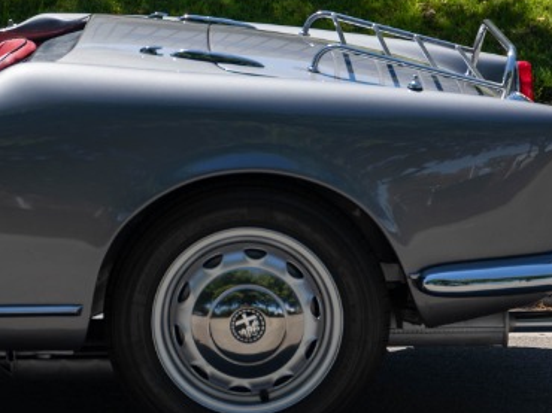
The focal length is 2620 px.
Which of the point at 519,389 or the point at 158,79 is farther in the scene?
the point at 519,389

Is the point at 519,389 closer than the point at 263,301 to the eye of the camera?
No

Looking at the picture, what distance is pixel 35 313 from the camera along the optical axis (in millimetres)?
7246

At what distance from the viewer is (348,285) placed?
7.37 meters

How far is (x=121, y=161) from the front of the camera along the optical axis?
719 cm

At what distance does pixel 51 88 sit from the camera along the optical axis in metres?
7.28

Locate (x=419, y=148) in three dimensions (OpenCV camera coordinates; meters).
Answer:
(0.40, -0.16, 7.32)

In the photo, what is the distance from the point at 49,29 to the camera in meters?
9.23

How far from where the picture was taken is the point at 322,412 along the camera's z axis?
7.45m

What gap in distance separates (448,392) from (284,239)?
1.59 meters

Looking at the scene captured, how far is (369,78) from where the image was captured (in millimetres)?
7786

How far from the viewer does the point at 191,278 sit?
736 centimetres

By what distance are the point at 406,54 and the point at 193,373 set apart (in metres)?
2.05

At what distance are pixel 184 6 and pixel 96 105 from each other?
10564 mm

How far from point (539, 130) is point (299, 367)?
3.14ft

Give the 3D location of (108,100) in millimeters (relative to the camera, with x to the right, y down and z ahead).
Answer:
(-466, -294, 7260)

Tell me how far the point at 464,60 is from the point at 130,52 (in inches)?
55.0

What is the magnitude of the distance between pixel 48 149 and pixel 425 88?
1.23m

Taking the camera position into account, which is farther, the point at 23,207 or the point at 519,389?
the point at 519,389

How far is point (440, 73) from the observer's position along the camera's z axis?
7758mm

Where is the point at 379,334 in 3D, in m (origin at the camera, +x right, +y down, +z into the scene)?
(0.29, 0.36, 7.43)
